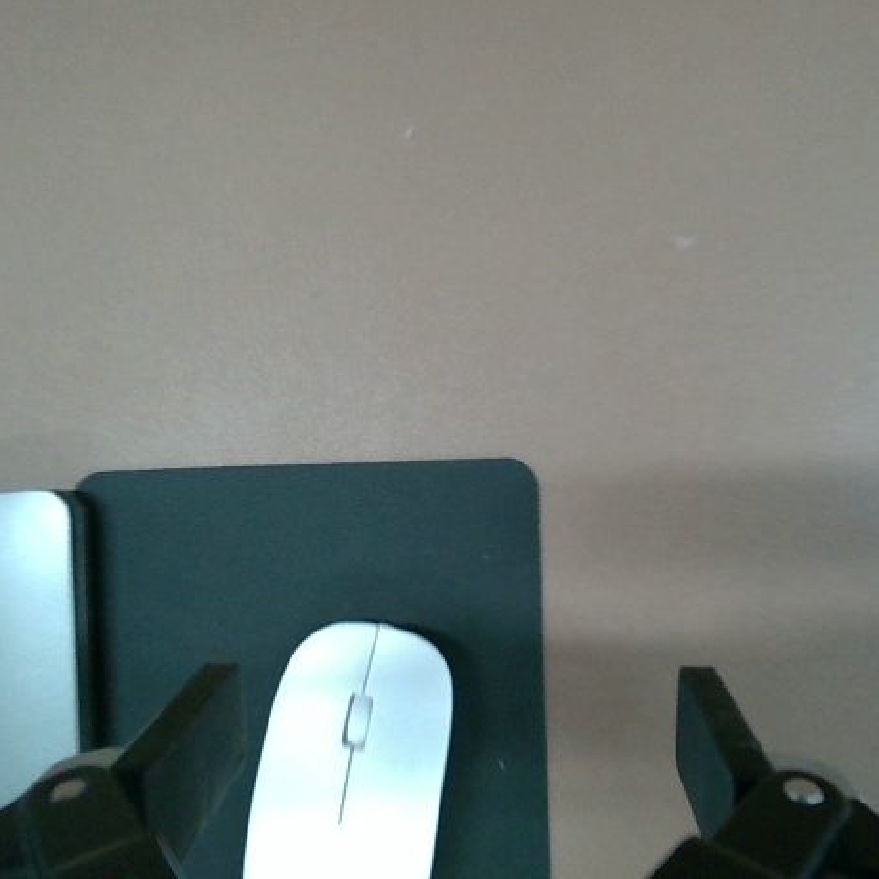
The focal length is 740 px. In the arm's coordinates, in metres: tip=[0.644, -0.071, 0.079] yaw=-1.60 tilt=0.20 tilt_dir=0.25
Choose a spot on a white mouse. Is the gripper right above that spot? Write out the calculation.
White mouse: pixel (354, 750)
Spot straight below the gripper: (490, 642)
Gap right in the image: about -0.041 m
Gap up in the image: about -0.030 m
Image right, in the arm's axes = (cos(yaw), sin(yaw)) = (cos(-1.60), sin(-1.60)) = (-0.029, -1.000)
Image up, in the arm's axes = (-sin(yaw), cos(yaw)) = (1.000, -0.029)
Move = gap right * image right + gap up * image up = -0.041 * (-0.029, -1.000) + (-0.030) * (1.000, -0.029) = (-0.029, 0.042) m
Target = tip + move = (0.644, -0.071) + (-0.029, 0.042) = (0.615, -0.029) m
Distance to move = sqrt((-0.029)^2 + 0.042^2) = 0.051 m
Lined up (within 0.02 m)? 0.051 >= 0.02, so no
